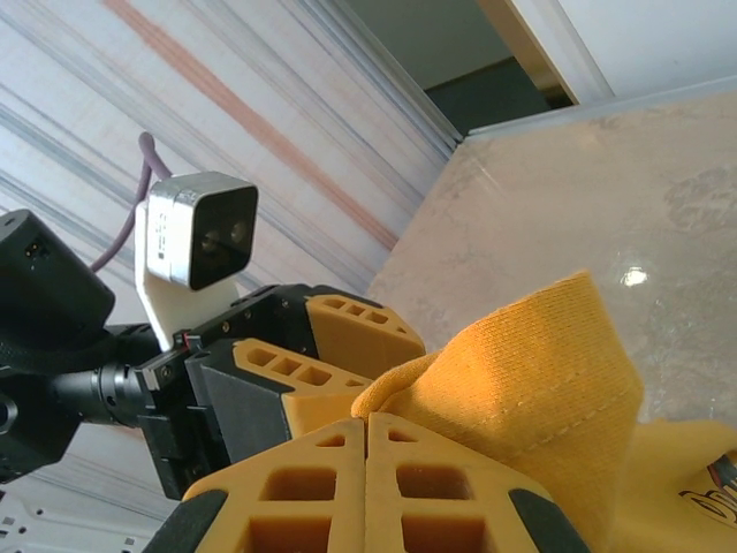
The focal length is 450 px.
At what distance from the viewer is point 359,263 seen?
896 millimetres

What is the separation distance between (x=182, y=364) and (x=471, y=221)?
1.953 feet

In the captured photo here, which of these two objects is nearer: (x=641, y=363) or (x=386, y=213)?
(x=641, y=363)

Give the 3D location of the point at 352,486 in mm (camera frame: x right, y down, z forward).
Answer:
(-2, 30, 65)

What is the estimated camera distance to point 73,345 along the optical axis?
0.22m

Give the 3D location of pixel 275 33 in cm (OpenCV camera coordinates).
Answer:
(-15.2, -40.6, 76.3)

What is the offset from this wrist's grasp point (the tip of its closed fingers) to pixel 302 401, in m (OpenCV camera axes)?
(-0.021, 0.008, 0.053)

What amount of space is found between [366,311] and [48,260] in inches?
5.82

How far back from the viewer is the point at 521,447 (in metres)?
0.09

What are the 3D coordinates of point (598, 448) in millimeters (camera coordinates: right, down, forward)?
(44, 33, 85)

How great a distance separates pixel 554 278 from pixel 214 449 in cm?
45.3

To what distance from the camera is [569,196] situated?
1.938ft

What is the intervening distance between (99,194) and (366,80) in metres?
0.50

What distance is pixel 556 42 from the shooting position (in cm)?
69.9

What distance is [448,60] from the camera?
118.57 inches

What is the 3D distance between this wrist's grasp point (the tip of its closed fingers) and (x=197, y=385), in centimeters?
9.9

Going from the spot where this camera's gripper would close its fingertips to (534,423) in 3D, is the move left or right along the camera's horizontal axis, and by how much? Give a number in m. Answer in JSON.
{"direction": "right", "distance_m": 0.031}

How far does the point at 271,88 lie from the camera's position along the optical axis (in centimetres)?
77.3

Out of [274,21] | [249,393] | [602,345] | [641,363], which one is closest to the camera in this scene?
[602,345]

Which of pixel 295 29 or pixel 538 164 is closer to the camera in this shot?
pixel 538 164

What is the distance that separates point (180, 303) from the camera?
0.20 m

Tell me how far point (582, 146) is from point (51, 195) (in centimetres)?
75.7

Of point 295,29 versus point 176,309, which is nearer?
point 176,309

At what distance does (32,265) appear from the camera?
0.647 feet

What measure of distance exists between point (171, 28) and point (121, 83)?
115mm

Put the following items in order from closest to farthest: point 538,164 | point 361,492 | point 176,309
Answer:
point 361,492, point 176,309, point 538,164

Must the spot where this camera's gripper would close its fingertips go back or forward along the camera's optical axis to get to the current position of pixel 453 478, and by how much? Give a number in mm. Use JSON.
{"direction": "back", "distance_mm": 22}
